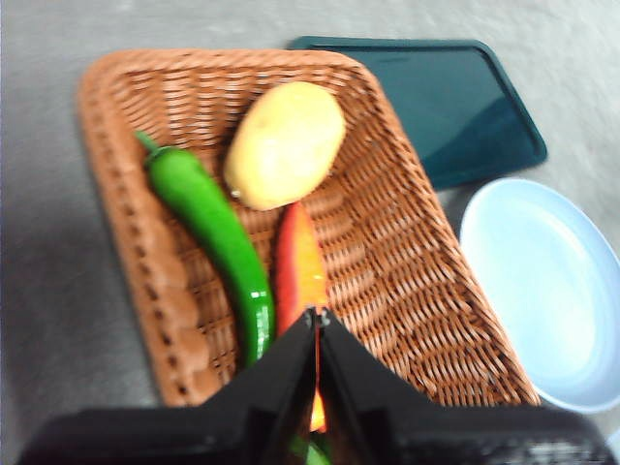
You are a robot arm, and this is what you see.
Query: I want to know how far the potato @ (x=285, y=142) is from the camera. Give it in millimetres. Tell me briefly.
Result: The potato @ (x=285, y=142) appears at a camera distance of 253 mm.
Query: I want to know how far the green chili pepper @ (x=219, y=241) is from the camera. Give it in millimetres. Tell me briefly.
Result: The green chili pepper @ (x=219, y=241) appears at a camera distance of 245 mm.
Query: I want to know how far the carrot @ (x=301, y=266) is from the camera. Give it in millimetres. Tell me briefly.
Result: The carrot @ (x=301, y=266) appears at a camera distance of 261 mm.
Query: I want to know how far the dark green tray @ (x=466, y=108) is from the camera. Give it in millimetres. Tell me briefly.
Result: The dark green tray @ (x=466, y=108) appears at a camera distance of 444 mm.
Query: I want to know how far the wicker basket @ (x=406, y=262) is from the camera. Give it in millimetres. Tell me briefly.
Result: The wicker basket @ (x=406, y=262) appears at a camera distance of 301 mm.
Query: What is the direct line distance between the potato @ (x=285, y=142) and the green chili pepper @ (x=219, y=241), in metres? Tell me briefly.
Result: Going straight from the potato @ (x=285, y=142) to the green chili pepper @ (x=219, y=241) covers 0.068 m.
